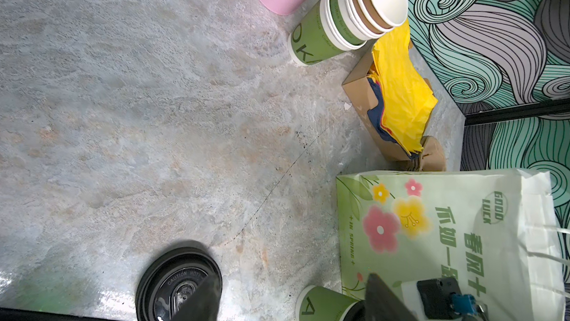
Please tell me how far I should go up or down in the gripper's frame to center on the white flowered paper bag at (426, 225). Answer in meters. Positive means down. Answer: 0.140
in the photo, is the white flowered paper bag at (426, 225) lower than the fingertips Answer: no
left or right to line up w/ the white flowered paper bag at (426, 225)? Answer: right
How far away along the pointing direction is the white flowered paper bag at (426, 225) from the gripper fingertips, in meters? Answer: 0.173
